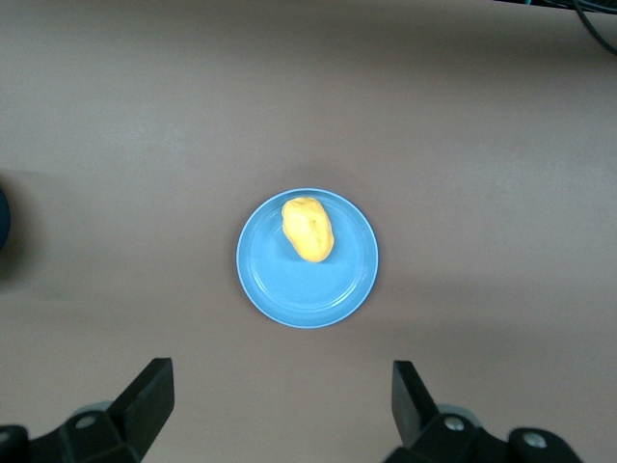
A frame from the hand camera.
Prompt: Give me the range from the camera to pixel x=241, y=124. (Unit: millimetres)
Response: 538 millimetres

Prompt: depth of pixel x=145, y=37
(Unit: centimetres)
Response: 52.9 centimetres

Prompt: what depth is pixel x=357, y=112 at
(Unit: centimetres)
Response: 53.6 centimetres

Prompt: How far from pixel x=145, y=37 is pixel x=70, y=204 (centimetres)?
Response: 26.6 centimetres

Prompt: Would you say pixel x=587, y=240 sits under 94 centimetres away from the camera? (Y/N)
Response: Y

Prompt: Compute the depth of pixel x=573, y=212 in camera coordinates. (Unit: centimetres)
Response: 54.5 centimetres

